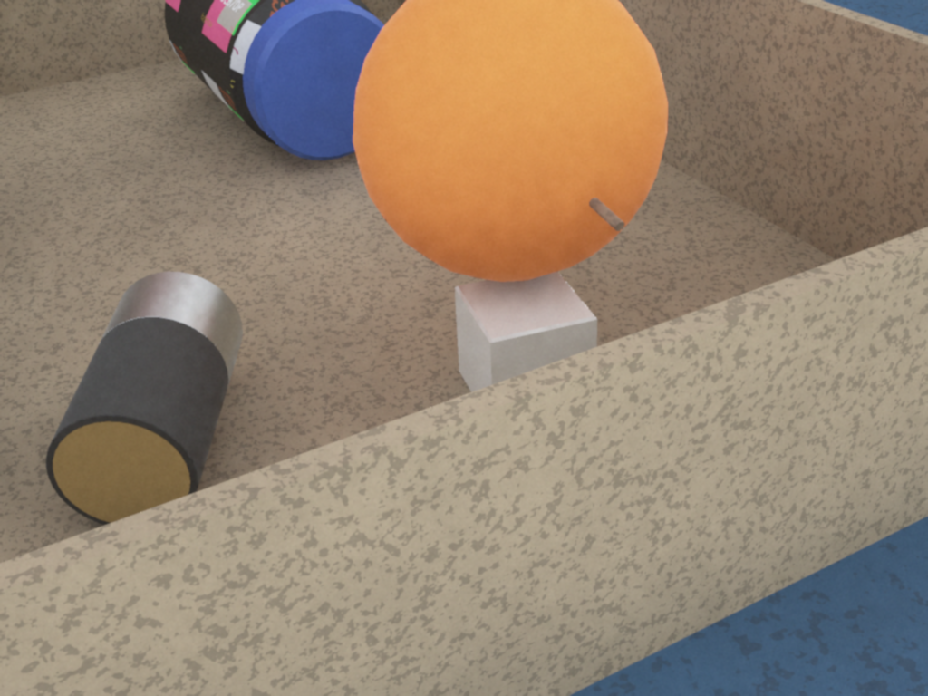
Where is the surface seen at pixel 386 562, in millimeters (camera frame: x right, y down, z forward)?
(-12, 33, 171)

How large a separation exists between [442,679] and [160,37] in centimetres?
40.0

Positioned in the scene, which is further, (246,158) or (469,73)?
(246,158)

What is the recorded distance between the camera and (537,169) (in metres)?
0.240

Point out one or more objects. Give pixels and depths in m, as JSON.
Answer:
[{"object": "battery", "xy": [148, 400], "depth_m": 0.241}]

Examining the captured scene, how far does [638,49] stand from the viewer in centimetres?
25.1

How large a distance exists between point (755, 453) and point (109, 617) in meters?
0.117

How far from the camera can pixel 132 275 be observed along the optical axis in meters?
0.351

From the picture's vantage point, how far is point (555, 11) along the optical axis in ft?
0.789

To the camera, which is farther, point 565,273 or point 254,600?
point 565,273

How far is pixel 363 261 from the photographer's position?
352mm

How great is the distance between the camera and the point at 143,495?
0.247m

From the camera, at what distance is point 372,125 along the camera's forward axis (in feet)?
0.829

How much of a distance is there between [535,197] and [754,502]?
0.081 m

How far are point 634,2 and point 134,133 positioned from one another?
204 mm

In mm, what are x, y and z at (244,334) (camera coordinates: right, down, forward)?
(-63, -4, 319)

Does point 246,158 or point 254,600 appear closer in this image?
point 254,600

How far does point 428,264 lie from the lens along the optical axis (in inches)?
13.72
